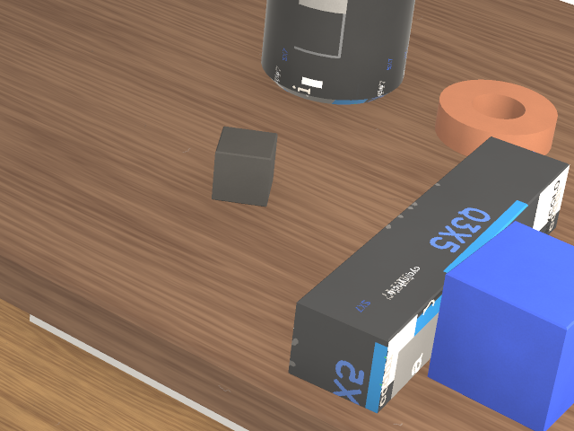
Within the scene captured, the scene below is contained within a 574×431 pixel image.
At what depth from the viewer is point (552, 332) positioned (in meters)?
0.628

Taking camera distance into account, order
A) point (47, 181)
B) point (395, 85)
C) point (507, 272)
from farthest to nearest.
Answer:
1. point (395, 85)
2. point (47, 181)
3. point (507, 272)

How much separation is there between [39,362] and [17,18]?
1.085 metres

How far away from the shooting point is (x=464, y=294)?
2.129 feet

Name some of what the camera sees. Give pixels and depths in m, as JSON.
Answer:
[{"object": "block", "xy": [244, 166], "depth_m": 0.783}]

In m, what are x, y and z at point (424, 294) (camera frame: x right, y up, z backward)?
(0.061, -0.035, -0.666)

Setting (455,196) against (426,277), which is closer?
(426,277)

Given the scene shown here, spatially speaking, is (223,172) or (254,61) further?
(254,61)

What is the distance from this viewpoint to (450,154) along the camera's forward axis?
2.836 feet

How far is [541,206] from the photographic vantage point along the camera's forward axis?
0.765 meters

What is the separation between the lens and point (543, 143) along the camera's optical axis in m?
0.866

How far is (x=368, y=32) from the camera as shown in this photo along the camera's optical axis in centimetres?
87.7

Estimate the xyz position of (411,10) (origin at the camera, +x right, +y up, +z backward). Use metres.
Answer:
(0.074, 0.123, -0.898)

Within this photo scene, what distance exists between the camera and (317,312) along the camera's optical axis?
2.129 ft

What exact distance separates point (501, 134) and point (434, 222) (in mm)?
149

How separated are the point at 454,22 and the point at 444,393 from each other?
0.416 metres

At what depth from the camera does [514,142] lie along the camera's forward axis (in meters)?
0.854
